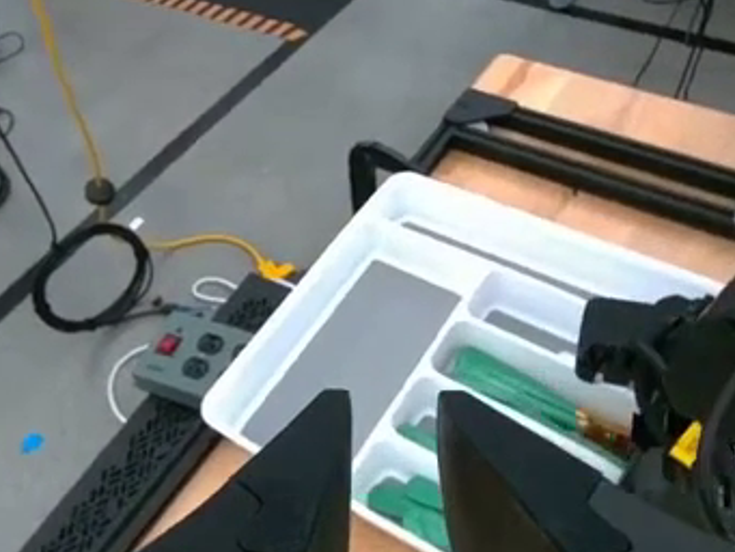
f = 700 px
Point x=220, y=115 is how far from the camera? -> It's 221 centimetres away.
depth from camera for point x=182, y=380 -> I'd estimate 86 centimetres.
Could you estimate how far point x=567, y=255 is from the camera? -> Roughly 61 centimetres from the viewpoint.
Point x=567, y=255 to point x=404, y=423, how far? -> Roughly 22 centimetres in a straight line.
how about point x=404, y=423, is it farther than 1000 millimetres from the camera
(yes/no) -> No.
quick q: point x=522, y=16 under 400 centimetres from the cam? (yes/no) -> Yes.
